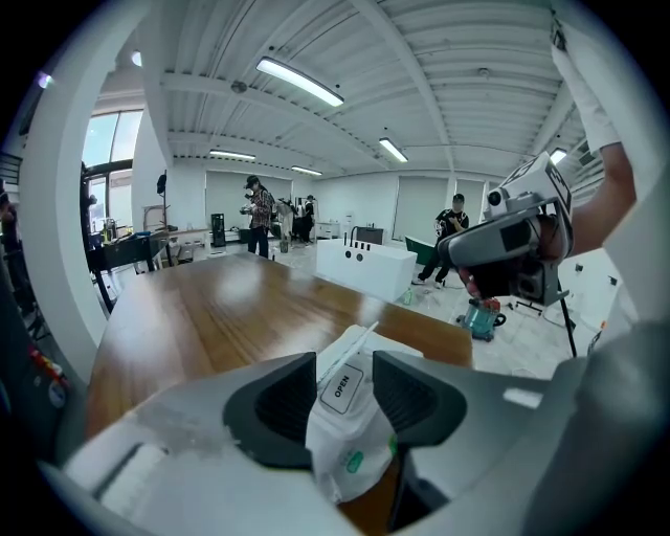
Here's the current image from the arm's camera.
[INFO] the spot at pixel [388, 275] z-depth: 1.98 metres
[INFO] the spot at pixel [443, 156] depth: 2.83 metres
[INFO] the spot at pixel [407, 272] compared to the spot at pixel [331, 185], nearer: The spot at pixel [407, 272]
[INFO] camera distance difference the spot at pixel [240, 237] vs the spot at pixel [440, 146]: 2.34 metres
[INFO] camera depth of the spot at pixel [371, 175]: 4.49 metres
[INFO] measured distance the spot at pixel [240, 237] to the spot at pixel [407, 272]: 5.10 metres
